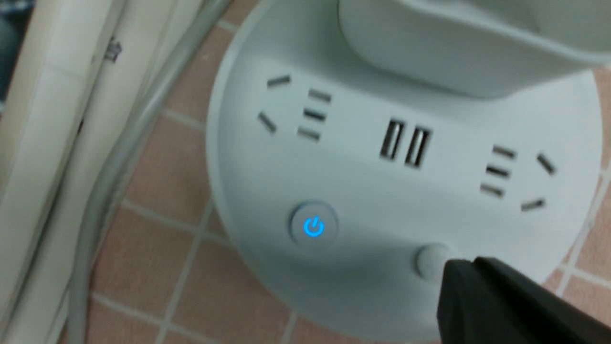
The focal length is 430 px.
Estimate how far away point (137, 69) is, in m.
0.17
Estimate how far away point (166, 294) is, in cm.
17.8
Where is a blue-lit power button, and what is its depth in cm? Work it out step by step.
Location: (315, 228)
Edges: (290, 225), (337, 225)
Span in pixels = 337 - 290 = 47 px
True span ≈ 1.6 cm
Depth = focal length · true span / span in pixels = 430 · 1.6 / 47 = 14.6 cm
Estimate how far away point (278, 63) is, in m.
0.14
